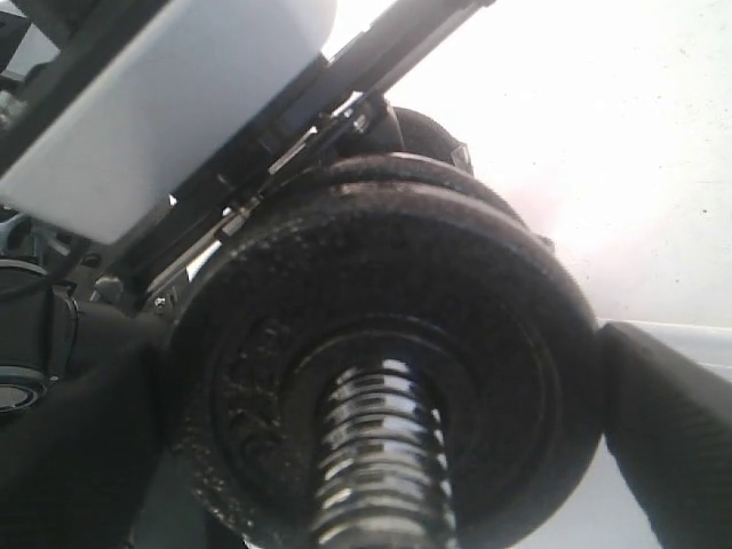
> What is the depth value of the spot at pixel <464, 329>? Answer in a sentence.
Its depth is about 95 millimetres.
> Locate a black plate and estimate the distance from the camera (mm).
<458, 287>, 93 millimetres
